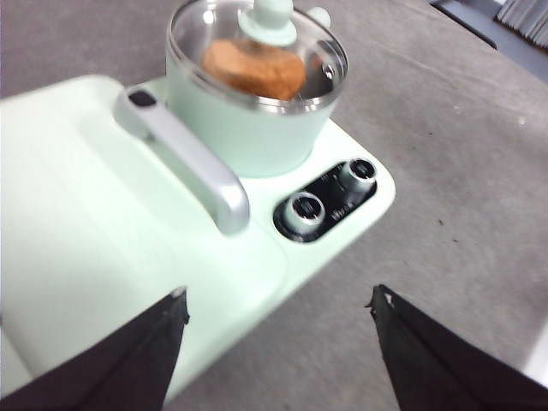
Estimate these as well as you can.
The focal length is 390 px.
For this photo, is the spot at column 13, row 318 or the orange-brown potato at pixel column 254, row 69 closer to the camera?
The spot at column 13, row 318.
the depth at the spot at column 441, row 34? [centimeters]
It's 77.9 centimeters away.
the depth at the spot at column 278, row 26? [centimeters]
Looks like 31.2 centimeters.
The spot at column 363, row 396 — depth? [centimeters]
The depth is 32.9 centimeters.
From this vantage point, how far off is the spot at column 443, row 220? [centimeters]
Depth: 47.7 centimeters.
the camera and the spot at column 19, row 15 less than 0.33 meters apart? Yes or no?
No.
